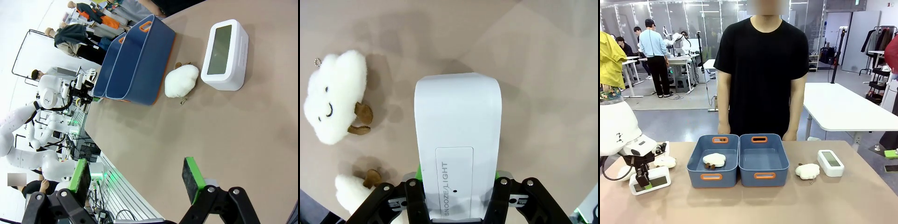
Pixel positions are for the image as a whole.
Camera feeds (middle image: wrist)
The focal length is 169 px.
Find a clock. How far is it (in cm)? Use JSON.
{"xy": [458, 140], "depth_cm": 8.6}
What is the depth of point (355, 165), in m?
0.191
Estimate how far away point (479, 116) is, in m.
0.082
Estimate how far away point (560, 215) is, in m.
0.064
